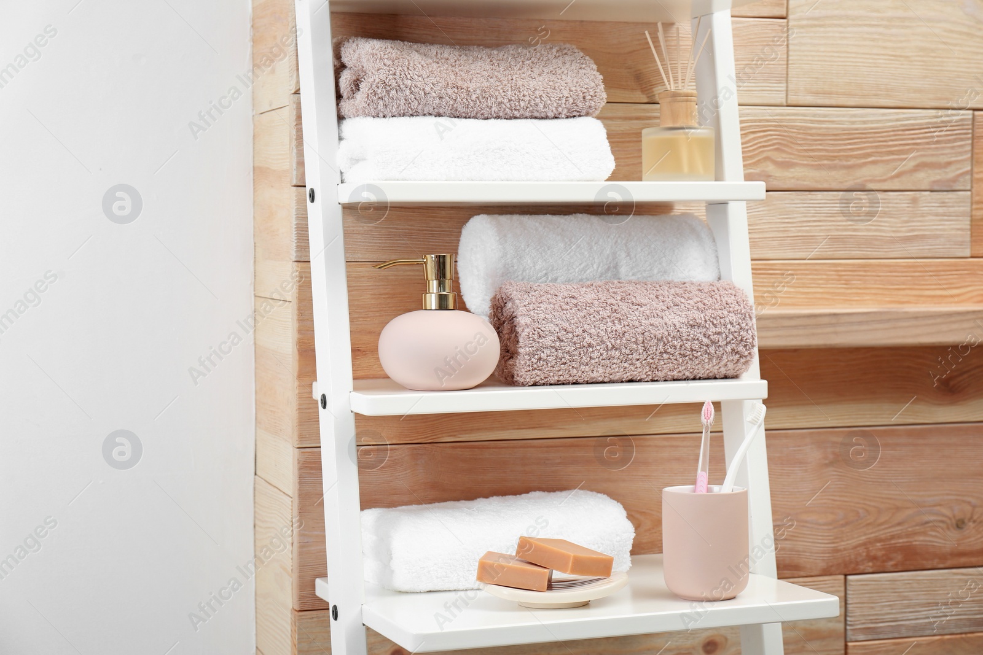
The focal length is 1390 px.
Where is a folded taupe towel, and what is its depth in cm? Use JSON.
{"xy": [622, 331], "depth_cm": 135.4}
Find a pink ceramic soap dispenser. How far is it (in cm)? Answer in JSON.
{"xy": [437, 336], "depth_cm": 131.4}
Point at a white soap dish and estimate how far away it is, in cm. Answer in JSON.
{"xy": [563, 591], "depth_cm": 130.6}
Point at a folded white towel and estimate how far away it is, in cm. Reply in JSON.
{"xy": [474, 149], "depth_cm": 134.0}
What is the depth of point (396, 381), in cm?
136.8
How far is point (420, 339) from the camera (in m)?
1.318
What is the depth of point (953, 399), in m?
1.654
